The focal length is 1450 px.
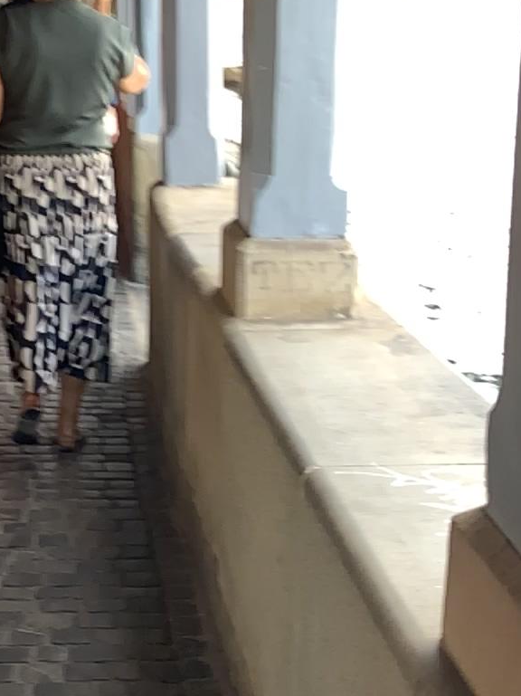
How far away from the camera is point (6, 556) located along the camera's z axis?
373 cm

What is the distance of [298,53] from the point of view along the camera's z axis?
10.4 feet

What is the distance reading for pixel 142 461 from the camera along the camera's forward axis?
14.7ft

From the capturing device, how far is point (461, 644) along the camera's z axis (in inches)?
62.9

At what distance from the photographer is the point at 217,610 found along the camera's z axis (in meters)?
3.02

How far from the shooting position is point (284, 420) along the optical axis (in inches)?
102

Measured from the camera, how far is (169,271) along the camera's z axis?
4.08m

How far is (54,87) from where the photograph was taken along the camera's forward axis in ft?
14.1

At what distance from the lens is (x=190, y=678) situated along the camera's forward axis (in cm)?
313
